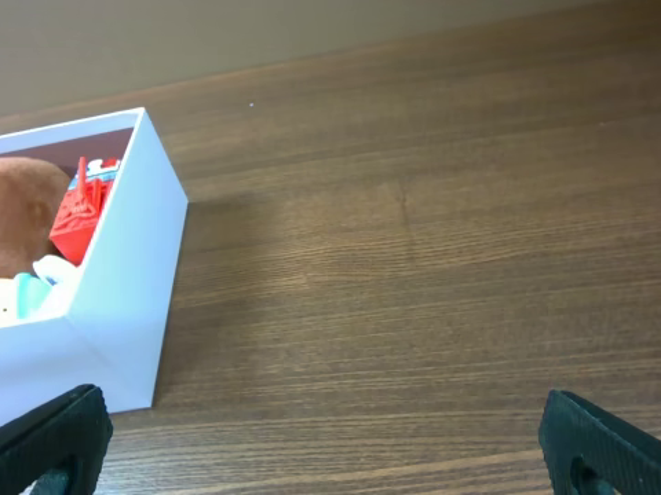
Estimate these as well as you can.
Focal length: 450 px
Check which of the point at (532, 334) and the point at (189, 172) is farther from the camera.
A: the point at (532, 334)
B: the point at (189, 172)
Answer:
B
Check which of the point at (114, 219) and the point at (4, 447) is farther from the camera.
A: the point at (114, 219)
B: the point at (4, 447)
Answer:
A
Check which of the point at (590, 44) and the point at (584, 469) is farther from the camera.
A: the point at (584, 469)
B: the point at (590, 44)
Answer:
B
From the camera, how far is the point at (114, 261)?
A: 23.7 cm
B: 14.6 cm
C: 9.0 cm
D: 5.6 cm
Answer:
A
